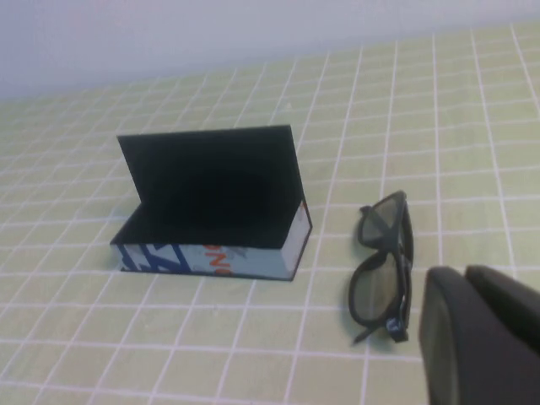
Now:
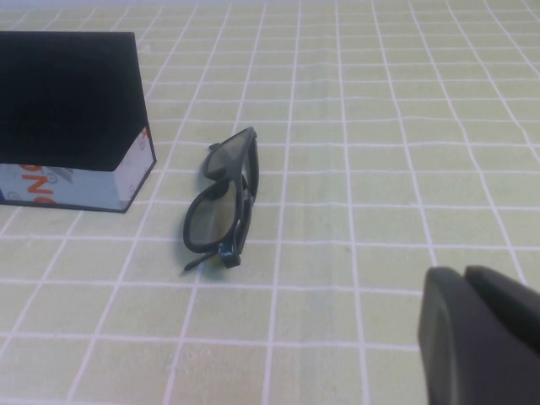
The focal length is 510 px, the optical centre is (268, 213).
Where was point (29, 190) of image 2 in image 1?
[211, 263]
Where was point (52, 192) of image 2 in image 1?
[230, 265]
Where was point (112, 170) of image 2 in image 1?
[280, 248]
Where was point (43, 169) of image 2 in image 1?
[222, 248]
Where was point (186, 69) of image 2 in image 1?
[327, 124]
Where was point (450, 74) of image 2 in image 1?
out of view
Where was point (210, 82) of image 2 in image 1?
[352, 136]
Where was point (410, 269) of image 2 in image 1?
out of view
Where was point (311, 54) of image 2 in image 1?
[451, 94]
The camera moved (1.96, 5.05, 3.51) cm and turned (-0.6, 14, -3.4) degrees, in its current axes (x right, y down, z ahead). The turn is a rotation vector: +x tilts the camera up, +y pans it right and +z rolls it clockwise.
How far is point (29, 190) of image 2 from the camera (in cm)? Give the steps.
In image 1: (211, 263)
Lens distortion: small
With the camera's turn undone = (211, 263) rotated by (0.6, -14, 3.4) degrees = (76, 253)
Shift in y = 253 - 190 = 63 px
Pixels from centre = 253 - 213 = 40 px
Depth = (focal length × move down - pixels from centre × move ahead) / shift = (510 × 5.05 - 40 × 3.51) / 63 = (2575.5 - 140.4) / 63 = 2435.1 / 63 = 38.7 cm
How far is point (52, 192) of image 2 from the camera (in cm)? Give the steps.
In image 1: (230, 265)
Lens distortion: small
With the camera's turn undone = (230, 265) rotated by (0.6, -14, 3.4) degrees = (97, 256)
Shift in y = 256 - 192 = 64 px
Pixels from centre = 256 - 213 = 43 px
Depth = (focal length × move down - pixels from centre × move ahead) / shift = (510 × 5.05 - 43 × 3.51) / 64 = (2575.5 - 150.93) / 64 = 2424.57 / 64 = 37.9 cm
